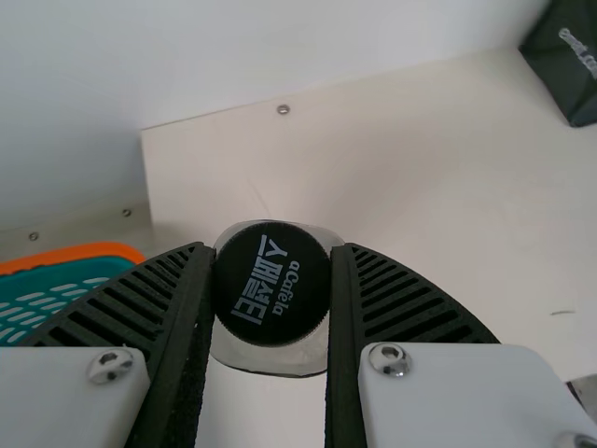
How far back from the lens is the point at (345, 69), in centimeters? roughly 42.9 cm
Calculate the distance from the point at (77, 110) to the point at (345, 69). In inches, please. roughly 11.7 in
